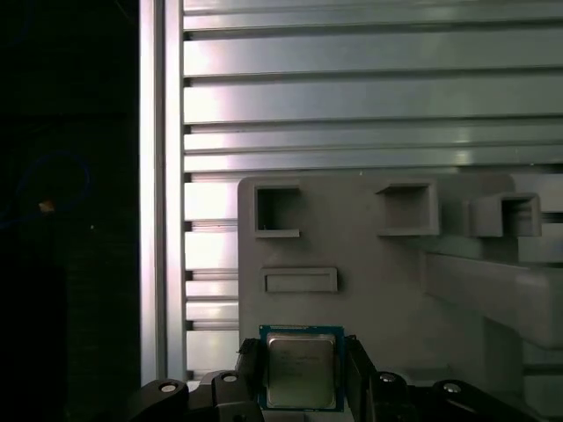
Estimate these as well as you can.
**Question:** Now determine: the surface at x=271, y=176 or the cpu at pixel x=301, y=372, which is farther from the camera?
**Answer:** the surface at x=271, y=176

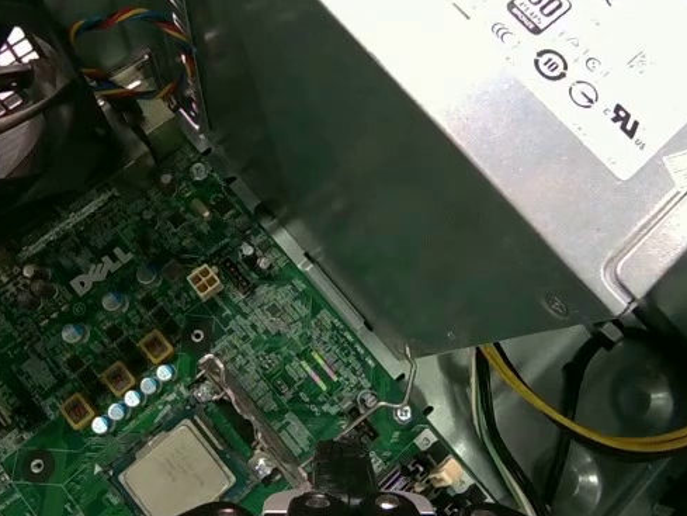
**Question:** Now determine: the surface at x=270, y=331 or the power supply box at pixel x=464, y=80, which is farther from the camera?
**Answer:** the surface at x=270, y=331

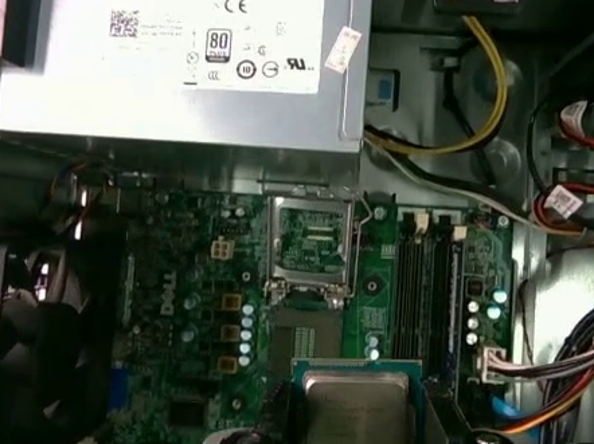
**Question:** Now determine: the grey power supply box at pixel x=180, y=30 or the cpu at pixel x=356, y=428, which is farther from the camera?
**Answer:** the grey power supply box

